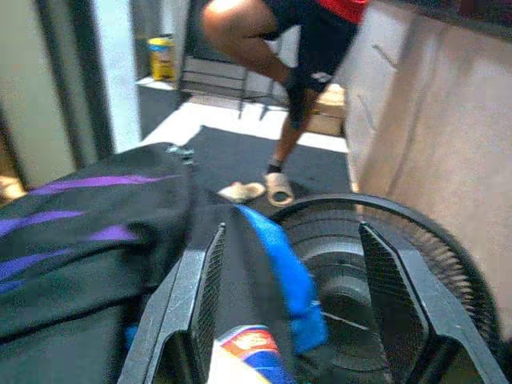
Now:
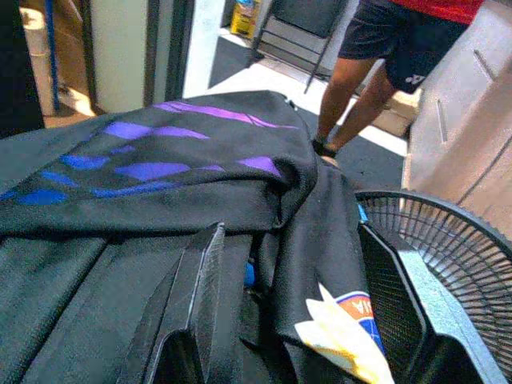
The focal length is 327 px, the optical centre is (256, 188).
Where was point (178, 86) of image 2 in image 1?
[108, 145]
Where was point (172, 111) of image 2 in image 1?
[50, 193]
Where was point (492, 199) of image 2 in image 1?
[421, 174]
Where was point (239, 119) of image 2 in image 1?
[119, 183]
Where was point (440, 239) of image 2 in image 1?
hidden
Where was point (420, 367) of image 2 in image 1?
on the gripper
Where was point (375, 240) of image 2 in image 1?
on the gripper
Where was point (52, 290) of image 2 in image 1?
out of view
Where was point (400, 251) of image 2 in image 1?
on the gripper
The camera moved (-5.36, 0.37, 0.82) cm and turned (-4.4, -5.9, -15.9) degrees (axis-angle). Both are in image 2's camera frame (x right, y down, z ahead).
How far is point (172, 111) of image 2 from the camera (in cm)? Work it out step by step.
Same point in image 1: (50, 193)
Lens distortion: small
With the camera's turn undone = (50, 193) rotated by (4.4, 5.9, 15.9) degrees = (102, 119)
Disparity in x = 102 - 172 = -70 px
Pixels from centre = 102 - 256 = -154 px
Depth = (focal length * move right - pixels from centre * move ahead) / disparity = (327 * (-5.36) - (-154) * 0.82) / (-70) = (-1752.72 - (-126.28)) / (-70) = -1626.44 / (-70) = 23.2 cm
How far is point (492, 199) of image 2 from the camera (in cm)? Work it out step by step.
Same point in image 1: (421, 174)
Lens distortion: small
With the camera's turn undone = (421, 174) rotated by (4.4, 5.9, 15.9) degrees = (466, 201)
Disparity in x = 466 - 492 = -26 px
Pixels from centre = 466 - 256 = 210 px
Depth = (focal length * move right - pixels from centre * move ahead) / disparity = (327 * (-5.36) - 210 * 0.82) / (-26) = (-1752.72 - 172.2) / (-26) = -1924.92 / (-26) = 74.0 cm
